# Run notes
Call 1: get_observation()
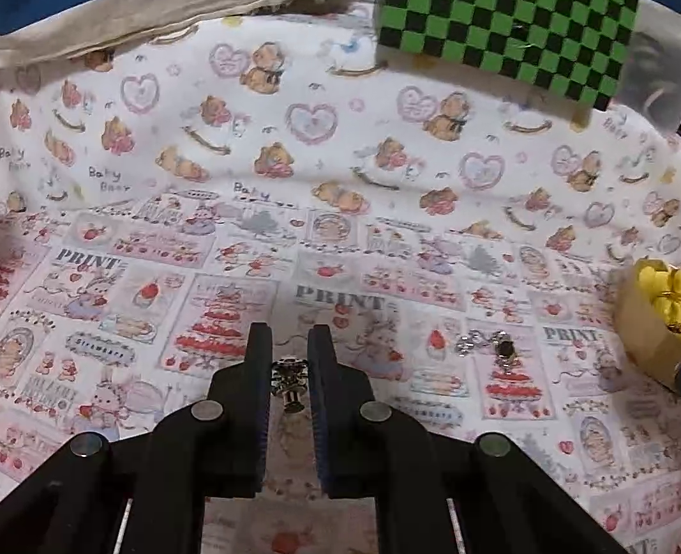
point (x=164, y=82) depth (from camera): 234 mm
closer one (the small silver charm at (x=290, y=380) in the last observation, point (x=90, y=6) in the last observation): The small silver charm at (x=290, y=380) in the last observation
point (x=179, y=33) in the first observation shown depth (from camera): 216 mm
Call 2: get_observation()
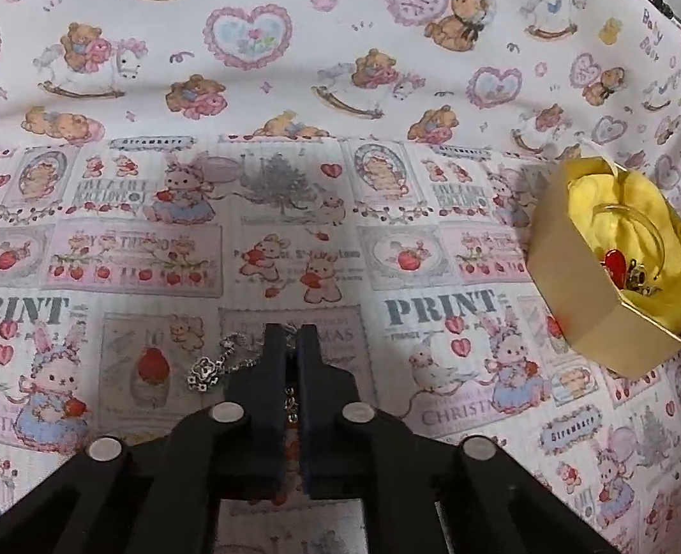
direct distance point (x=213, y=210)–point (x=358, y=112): 90 mm
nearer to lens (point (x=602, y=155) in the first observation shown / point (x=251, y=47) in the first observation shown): Point (x=251, y=47) in the first observation shown
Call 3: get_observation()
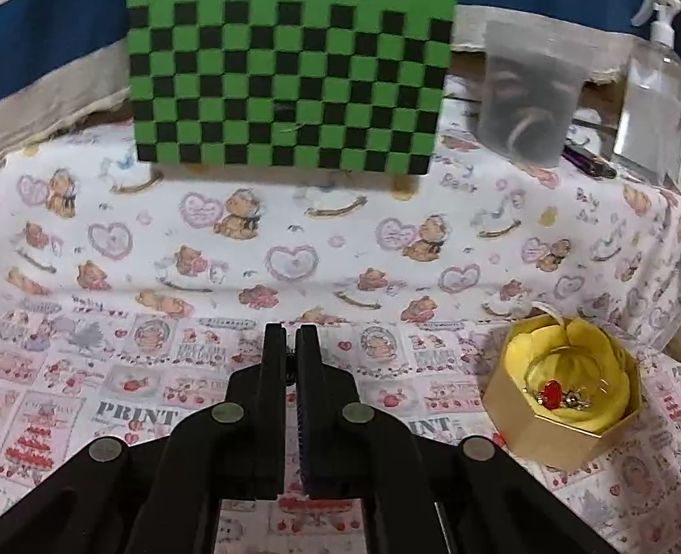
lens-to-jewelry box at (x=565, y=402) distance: 244 mm
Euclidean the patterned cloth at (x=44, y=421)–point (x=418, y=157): 290 mm
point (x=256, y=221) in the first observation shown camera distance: 288 mm
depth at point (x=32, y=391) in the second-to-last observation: 100 mm
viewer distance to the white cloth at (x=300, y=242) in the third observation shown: 266 mm
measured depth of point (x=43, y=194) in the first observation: 315 mm
